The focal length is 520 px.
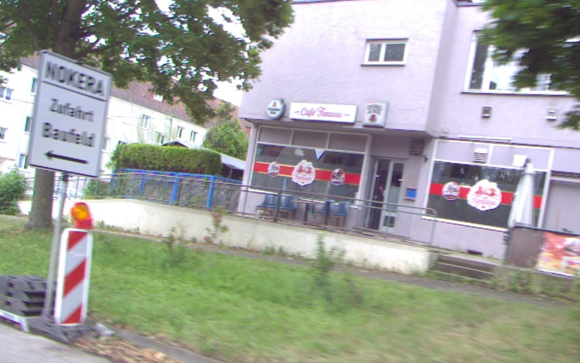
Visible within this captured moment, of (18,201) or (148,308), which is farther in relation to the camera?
(18,201)

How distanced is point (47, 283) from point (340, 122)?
10.2 meters

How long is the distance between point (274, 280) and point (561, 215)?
9.20 metres

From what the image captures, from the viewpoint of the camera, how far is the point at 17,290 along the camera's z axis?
21.4ft

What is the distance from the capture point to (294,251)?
1360cm

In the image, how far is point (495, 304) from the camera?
687 cm

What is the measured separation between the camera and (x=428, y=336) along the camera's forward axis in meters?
5.54

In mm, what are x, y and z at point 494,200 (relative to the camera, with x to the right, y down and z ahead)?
(5708, 453, 13993)

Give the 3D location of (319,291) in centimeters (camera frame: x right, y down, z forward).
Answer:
(41, 145, 711)

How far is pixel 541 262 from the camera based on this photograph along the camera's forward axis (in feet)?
32.5

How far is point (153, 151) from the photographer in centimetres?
2287

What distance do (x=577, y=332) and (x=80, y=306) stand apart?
5.55 metres

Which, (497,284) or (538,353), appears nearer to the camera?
(538,353)

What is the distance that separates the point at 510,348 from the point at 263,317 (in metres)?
2.90

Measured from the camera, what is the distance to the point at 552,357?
4949mm

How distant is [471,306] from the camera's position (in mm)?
6754

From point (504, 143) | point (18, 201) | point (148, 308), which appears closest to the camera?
point (148, 308)

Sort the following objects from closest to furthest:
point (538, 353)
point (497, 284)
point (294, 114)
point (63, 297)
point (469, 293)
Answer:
point (538, 353)
point (63, 297)
point (469, 293)
point (497, 284)
point (294, 114)

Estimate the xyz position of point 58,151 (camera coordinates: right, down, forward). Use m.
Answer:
(-2.57, -0.29, 6.53)

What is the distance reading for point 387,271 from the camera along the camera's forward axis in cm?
1177

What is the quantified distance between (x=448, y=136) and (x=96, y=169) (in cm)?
1083

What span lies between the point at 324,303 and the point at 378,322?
2.87ft

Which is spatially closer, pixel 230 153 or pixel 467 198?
pixel 467 198
